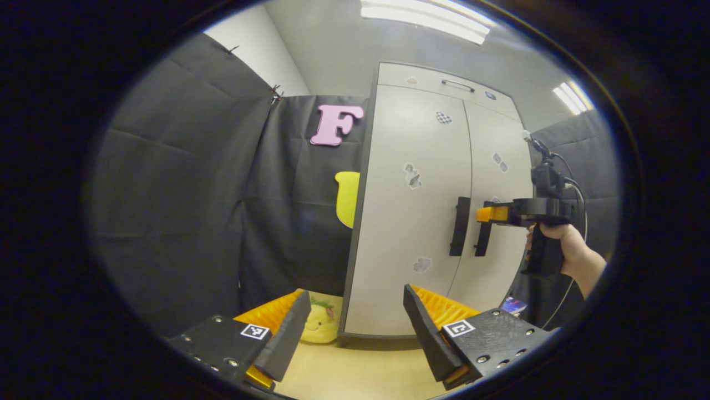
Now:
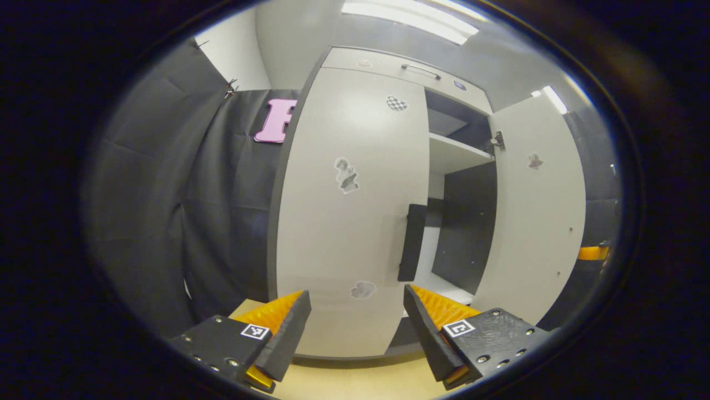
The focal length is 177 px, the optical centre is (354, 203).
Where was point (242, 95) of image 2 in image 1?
[290, 100]
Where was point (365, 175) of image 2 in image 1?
[425, 175]
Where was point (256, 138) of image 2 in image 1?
[312, 141]
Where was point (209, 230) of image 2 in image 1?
[269, 224]
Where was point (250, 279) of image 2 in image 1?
[306, 269]
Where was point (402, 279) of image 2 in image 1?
[453, 254]
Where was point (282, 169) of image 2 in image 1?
[358, 172]
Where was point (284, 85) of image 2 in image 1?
[326, 91]
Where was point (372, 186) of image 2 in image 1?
[431, 184]
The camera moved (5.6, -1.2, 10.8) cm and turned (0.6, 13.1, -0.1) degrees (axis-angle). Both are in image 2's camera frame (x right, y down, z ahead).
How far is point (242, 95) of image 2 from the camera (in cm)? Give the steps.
Match in image 1: (290, 100)
Lens distortion: too large to triangulate
Depth by eye ≈ 72.1 cm
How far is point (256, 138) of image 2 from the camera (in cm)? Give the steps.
Match in image 1: (312, 141)
Lens distortion: too large to triangulate
Depth by eye ≈ 74.6 cm
